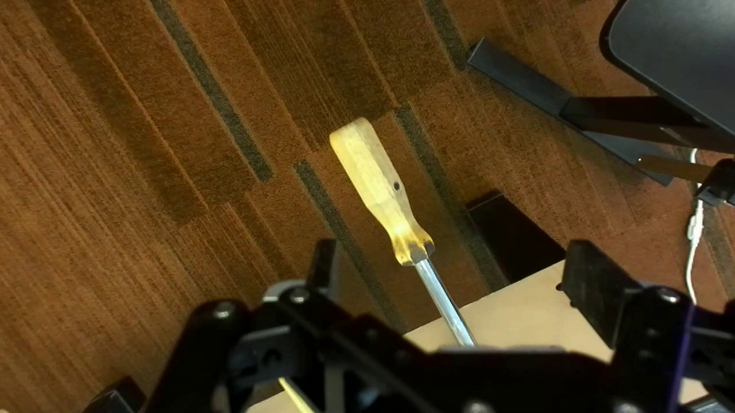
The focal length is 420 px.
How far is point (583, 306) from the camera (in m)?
0.145
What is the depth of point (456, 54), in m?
1.124
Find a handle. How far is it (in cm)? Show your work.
Pixel: (358, 149)
Edge pixels: (364, 203), (402, 183)
Size in pixels = sqrt((402 - 364)^2 + (203 - 183)^2) = 43 px
Real size: about 3.4 cm
Depth = focal length * real size / size in pixels = 420 * 3.4 / 43 = 33.2 cm
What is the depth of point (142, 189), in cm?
126.3
